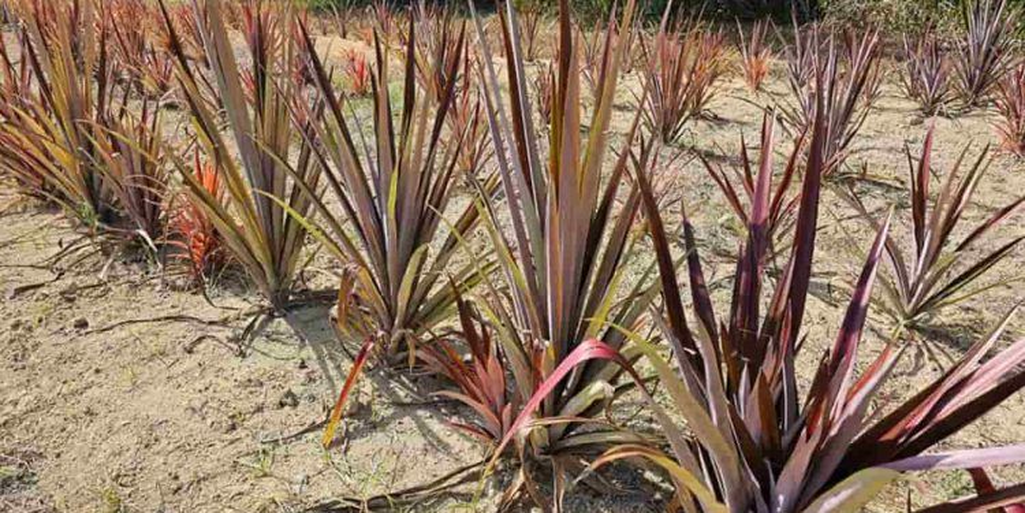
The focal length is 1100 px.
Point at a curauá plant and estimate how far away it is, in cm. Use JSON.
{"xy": [392, 208], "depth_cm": 276.7}
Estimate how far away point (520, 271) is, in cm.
252.6
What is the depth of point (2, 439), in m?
2.737
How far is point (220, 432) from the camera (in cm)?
276.7
